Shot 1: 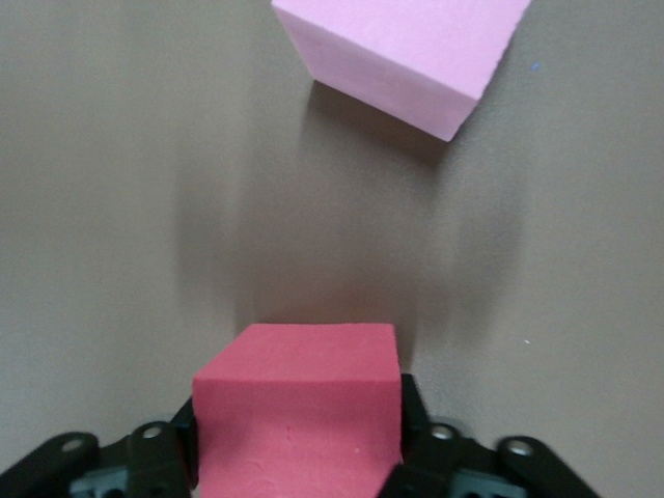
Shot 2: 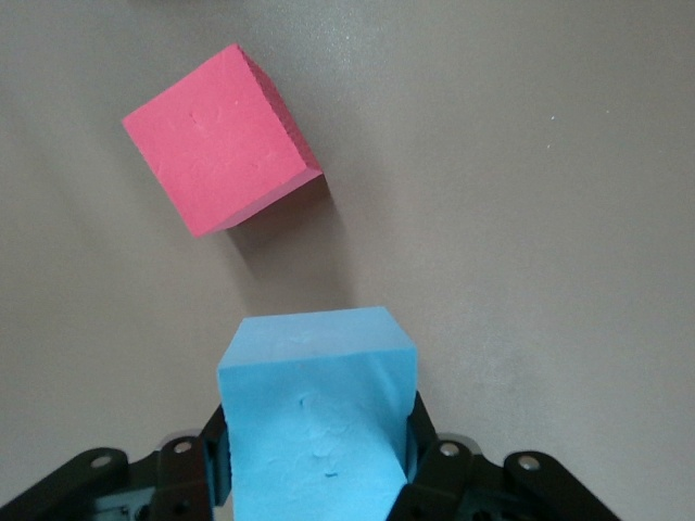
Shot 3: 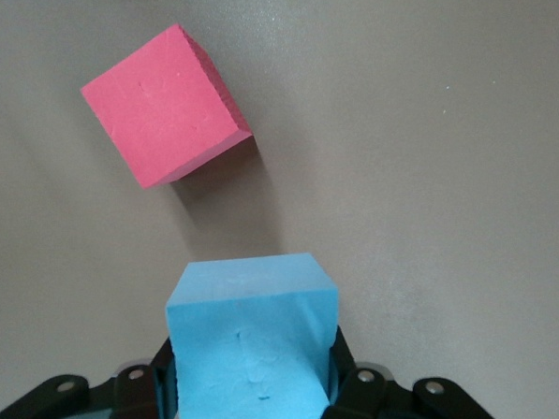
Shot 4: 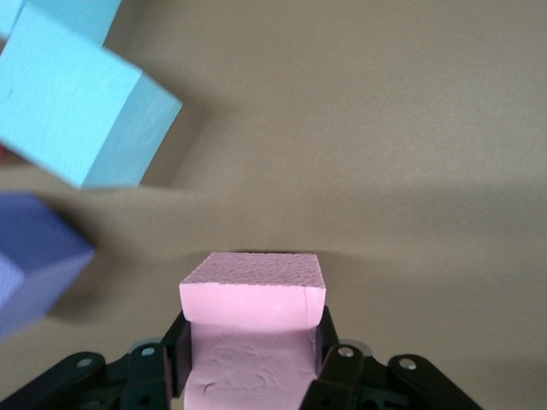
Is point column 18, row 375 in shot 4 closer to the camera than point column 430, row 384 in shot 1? Nope
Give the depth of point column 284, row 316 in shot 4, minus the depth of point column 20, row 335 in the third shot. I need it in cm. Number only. -14.6
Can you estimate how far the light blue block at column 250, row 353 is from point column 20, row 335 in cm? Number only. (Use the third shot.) 25.2
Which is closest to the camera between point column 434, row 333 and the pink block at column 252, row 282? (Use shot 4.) pink block at column 252, row 282
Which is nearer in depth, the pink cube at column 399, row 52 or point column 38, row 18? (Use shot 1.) pink cube at column 399, row 52
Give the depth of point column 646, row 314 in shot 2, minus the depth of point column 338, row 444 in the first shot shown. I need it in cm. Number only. 12.9
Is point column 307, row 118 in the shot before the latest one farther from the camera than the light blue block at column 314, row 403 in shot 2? Yep
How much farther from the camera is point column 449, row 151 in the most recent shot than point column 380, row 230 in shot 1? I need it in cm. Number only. 3.4
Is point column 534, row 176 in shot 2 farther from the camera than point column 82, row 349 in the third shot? Nope
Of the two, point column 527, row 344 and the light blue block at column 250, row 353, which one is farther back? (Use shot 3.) point column 527, row 344
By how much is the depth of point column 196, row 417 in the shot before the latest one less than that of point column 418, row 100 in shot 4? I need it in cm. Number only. 7.4
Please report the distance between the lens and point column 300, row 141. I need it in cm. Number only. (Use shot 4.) 20.4
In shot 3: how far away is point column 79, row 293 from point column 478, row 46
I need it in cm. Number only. 32.6
